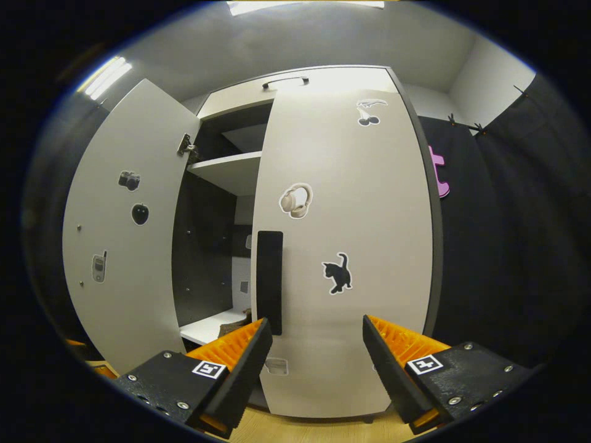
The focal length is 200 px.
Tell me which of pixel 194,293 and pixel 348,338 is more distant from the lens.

pixel 194,293

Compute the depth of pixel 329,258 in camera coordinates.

25.2 centimeters

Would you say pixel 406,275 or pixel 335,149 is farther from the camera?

pixel 335,149

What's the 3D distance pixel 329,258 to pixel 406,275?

10.9 centimeters

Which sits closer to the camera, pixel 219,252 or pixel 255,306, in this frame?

pixel 255,306

